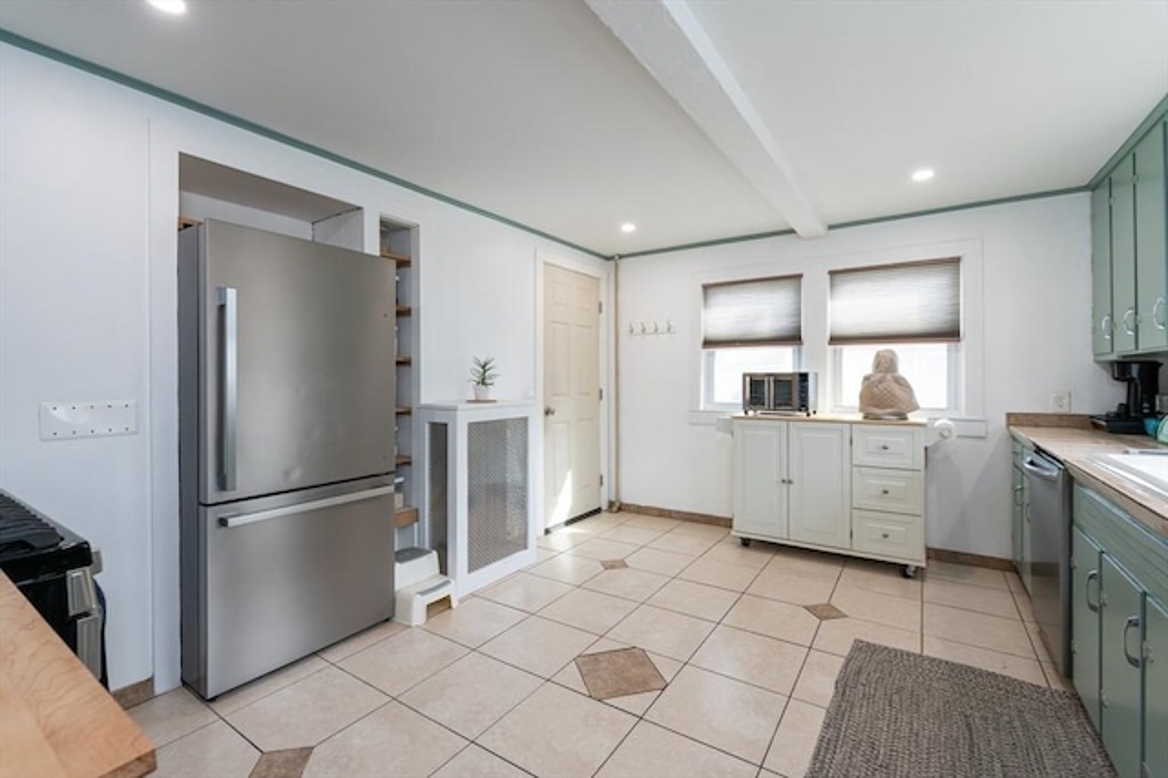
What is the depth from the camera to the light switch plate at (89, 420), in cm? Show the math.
Edge pixels: (39, 422), (137, 418)
Real span parallel to the image plane ≈ 35.7 cm
Span in the image = √((137 - 39)² + (422 - 418)²) = 98 px
Focal length ≈ 540 px
Distance from the camera = focal length × real span / span in the image = 540 × 35.7 / 98 = 196.7 cm
